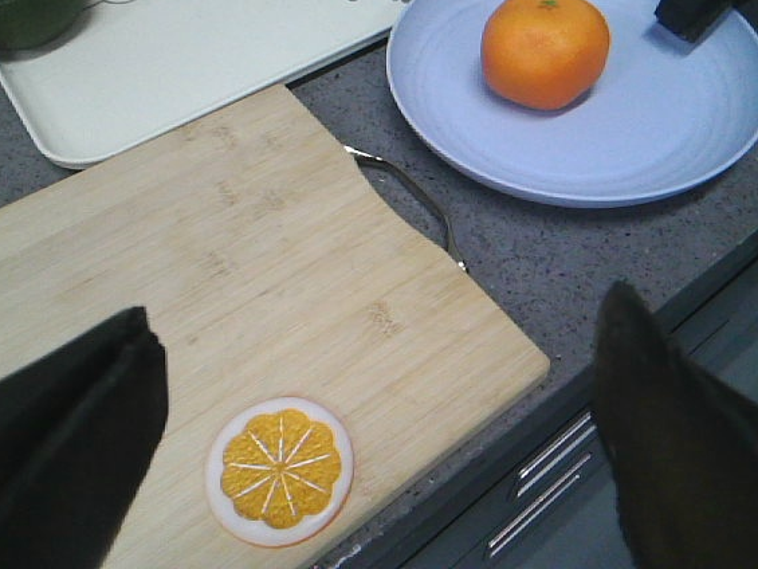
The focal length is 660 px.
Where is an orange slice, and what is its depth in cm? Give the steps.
Location: (279, 462)
Opposite edges: (205, 471), (352, 471)
Span in pixels = 352 - 205 = 147 px
True span: about 5.8 cm
Depth = focal length * true span / span in pixels = 660 * 5.8 / 147 = 26.0 cm
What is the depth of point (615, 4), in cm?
46.5
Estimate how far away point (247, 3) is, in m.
0.485
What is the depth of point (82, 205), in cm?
35.1
